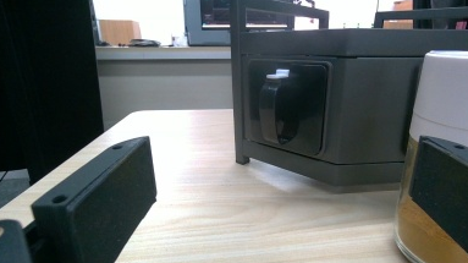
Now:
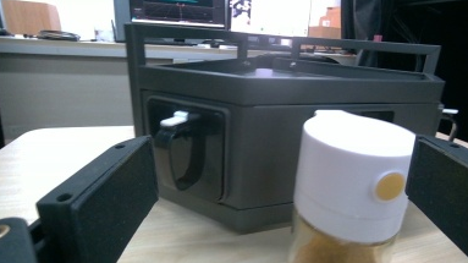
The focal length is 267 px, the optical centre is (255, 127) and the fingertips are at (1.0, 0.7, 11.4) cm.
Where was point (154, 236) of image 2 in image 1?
[253, 189]
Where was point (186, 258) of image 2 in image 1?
[285, 207]
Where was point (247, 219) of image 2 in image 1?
[344, 175]
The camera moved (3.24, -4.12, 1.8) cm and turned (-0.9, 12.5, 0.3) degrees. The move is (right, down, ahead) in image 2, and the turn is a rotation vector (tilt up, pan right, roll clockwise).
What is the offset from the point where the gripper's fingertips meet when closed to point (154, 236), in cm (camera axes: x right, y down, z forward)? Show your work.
Same point in image 1: (253, 189)
Lens distortion: small
With the camera's turn undone = (253, 189) rotated by (0.9, -12.5, -0.3) degrees = (194, 186)
Disparity in y = 186 - 236 = -50 px
Pixels from centre = 186 - 127 = 59 px
Depth = (focal length * move down - pixels from centre * move ahead) / disparity = (267 * (-4.12) - 59 * 1.8) / (-50) = (-1100.04 - 106.2) / (-50) = -1206.24 / (-50) = 24.1 cm
Right of the camera = (x - centre x) * depth / focal length = (154 - 255) * 24.1 / 267 = -9.1 cm
Down from the camera = (y - centre y) * depth / focal length = (236 - 127) * 24.1 / 267 = 9.8 cm
From the fingertips = (right, down, depth) - fingertips = (-9.1, 9.8, 24.1) - (1.0, 0.7, 11.4) = (-10.1, 9.1, 12.7) cm
Between the fingers? no
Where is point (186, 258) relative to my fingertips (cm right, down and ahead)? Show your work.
Same point in image 1: (285, 207)
Lens distortion: small
With the camera's turn undone = (285, 207) rotated by (0.9, -12.5, -0.3) degrees = (227, 202)
Disparity in y = 202 - 258 = -56 px
Pixels from centre = 202 - 127 = 75 px
Depth = (focal length * move down - pixels from centre * move ahead) / disparity = (267 * (-4.12) - 75 * 1.8) / (-56) = (-1100.04 - 135) / (-56) = -1235.04 / (-56) = 22.1 cm
Right of the camera = (x - centre x) * depth / focal length = (186 - 255) * 22.1 / 267 = -5.7 cm
Down from the camera = (y - centre y) * depth / focal length = (258 - 127) * 22.1 / 267 = 10.8 cm
From the fingertips = (right, down, depth) - fingertips = (-5.7, 10.8, 22.1) - (1.0, 0.7, 11.4) = (-6.7, 10.1, 10.7) cm
Between the fingers? no
